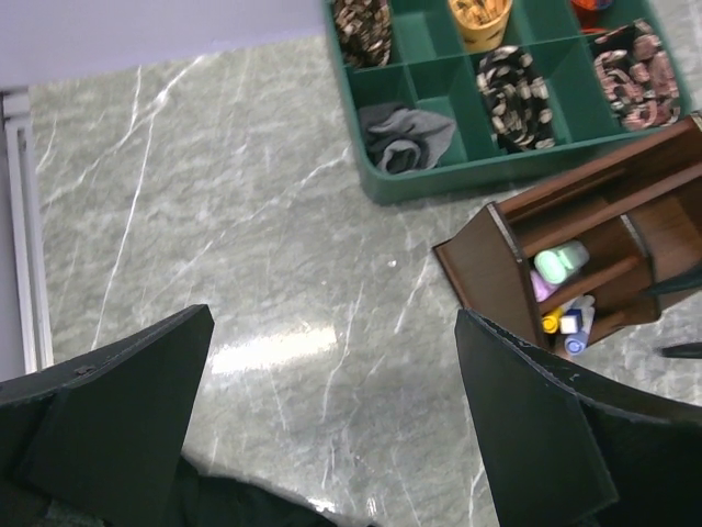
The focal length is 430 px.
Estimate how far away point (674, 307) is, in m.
0.424
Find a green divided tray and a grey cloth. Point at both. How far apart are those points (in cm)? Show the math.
Green divided tray: at (430, 71), depth ≈ 41.2 cm
Grey cloth: at (406, 139), depth ≈ 36.7 cm
Offset in the image plane ≈ 8.5 cm
Depth offset = 41.2 − 36.7 = 4.5 cm
Total distance = √(offset in the image plane² + depth offset²) = √(8.5² + 4.5²) = 9.6 cm
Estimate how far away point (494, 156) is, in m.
0.386
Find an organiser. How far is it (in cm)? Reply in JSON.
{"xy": [627, 203], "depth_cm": 30.4}
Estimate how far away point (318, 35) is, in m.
0.476
